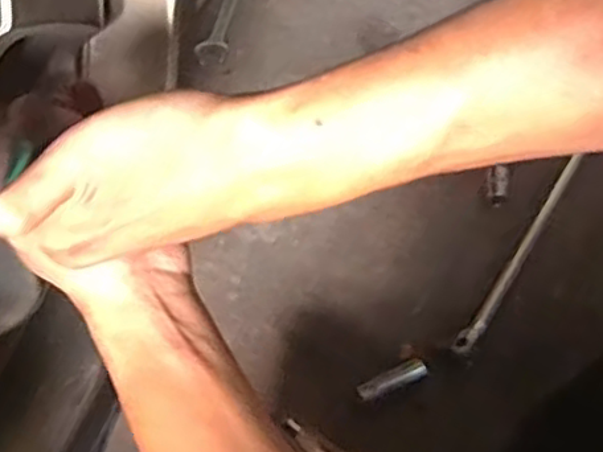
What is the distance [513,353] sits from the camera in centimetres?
79.7

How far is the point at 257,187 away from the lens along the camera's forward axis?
0.287 m

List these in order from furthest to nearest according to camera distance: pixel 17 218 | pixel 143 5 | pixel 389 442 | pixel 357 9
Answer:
pixel 357 9 > pixel 389 442 > pixel 143 5 > pixel 17 218

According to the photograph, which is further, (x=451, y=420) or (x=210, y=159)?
(x=451, y=420)

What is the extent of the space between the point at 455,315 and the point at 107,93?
1.472ft

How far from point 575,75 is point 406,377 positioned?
0.491m

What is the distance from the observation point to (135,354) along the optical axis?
1.063 feet

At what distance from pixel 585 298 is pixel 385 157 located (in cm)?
60.5

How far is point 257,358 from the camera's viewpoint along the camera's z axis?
0.753 meters

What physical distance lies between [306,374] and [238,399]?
1.474 ft

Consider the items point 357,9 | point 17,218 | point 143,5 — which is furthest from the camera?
point 357,9

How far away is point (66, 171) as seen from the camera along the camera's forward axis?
0.262 meters

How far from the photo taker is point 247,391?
0.329 meters

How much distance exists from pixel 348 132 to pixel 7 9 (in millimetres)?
236

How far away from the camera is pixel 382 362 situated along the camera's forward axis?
79.5cm

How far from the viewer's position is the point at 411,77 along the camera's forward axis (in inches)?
10.50

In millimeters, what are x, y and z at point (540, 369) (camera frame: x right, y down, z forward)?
(240, 144, 794)

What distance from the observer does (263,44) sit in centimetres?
106.1

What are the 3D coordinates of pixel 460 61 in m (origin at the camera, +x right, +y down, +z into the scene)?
(0.053, -0.054, 0.262)

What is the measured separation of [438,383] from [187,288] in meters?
0.488

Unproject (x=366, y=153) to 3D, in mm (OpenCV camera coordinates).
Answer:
(23, -25, 276)

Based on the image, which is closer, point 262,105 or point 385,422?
point 262,105

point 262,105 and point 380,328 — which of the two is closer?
point 262,105
